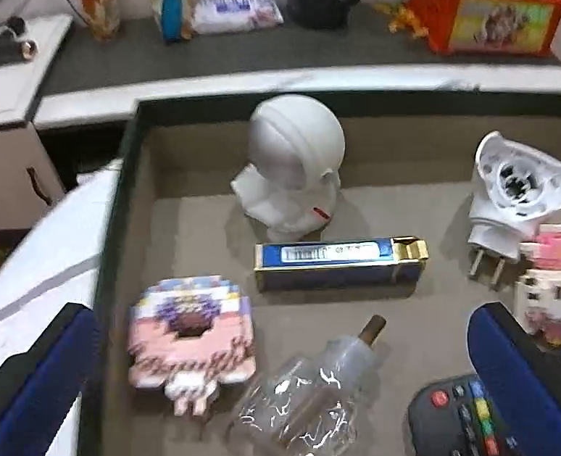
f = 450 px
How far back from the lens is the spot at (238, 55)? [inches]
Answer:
33.8 in
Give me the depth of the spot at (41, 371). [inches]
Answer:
3.2 in
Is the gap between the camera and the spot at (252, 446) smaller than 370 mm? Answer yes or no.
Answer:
Yes
